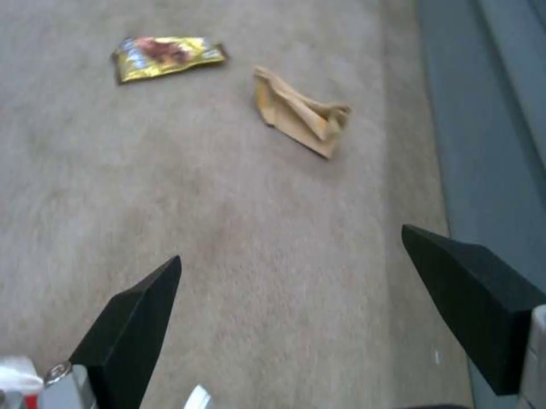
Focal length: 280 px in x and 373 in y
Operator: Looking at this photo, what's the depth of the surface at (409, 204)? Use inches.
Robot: 20.3
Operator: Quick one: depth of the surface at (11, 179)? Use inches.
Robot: 13.7
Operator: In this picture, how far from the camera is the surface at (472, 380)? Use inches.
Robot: 15.1
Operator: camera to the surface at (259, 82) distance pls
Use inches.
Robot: 19.4
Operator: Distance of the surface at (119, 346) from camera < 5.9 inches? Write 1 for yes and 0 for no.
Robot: 1
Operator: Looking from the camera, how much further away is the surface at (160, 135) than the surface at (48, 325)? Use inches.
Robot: 5.8
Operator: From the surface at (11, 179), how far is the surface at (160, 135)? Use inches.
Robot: 7.3
